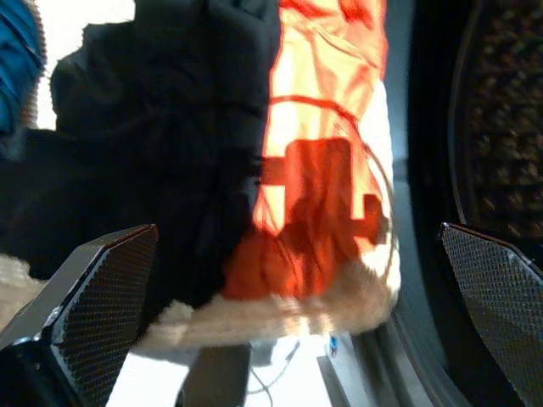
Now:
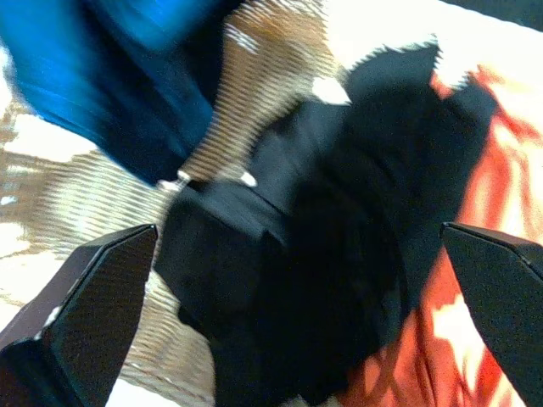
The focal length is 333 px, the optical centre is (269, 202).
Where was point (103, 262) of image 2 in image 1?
on the gripper
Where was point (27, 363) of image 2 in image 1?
on the gripper
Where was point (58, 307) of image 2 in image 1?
on the gripper
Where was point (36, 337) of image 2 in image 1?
on the gripper
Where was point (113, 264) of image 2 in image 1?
on the gripper
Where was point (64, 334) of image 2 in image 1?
on the gripper
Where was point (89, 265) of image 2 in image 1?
on the gripper
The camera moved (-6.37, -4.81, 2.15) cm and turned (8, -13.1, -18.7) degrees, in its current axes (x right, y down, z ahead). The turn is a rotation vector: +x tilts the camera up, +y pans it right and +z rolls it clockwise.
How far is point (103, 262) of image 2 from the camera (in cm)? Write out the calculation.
Same point in image 1: it moves with the camera, so can't triangulate
Estimated depth ≈ 7.9 cm
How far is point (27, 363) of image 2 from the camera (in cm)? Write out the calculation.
Same point in image 1: it moves with the camera, so can't triangulate
Estimated depth ≈ 5.9 cm
